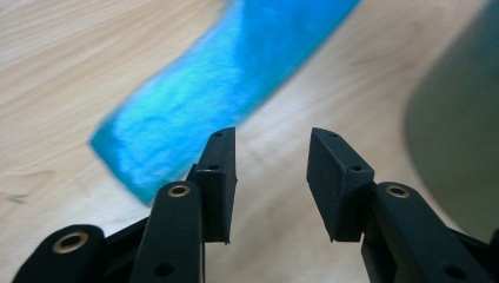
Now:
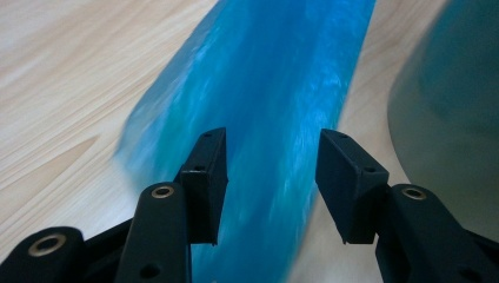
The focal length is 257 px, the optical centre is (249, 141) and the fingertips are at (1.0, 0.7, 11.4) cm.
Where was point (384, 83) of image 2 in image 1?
[398, 97]
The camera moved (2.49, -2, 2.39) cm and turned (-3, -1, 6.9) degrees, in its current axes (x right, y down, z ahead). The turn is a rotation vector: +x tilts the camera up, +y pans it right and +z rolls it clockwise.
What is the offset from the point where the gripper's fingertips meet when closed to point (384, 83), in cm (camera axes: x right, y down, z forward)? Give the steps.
Match in image 1: (398, 97)
Lens distortion: small
Without the rotation = (398, 97) rotated by (3, 1, -6.9) degrees = (399, 64)
Disparity in y = 64 - 83 = -19 px
Pixels from centre = 64 - 141 = -77 px
Depth = (focal length * move down - pixels from centre * move ahead) / disparity = (257 * (-2) - (-77) * 2.39) / (-19) = (-514 - (-184.03)) / (-19) = -329.97 / (-19) = 17.4 cm
Right of the camera = (x - centre x) * depth / focal length = (384 - 249) * 17.4 / 257 = 9.1 cm
Down from the camera = (y - centre y) * depth / focal length = (83 - 141) * 17.4 / 257 = -3.9 cm
Offset = (right, down, depth) - fingertips = (9.1, -3.9, 17.4) - (1.0, 0.7, 11.4) = (8.1, -4.6, 6.0) cm
Between the fingers? no
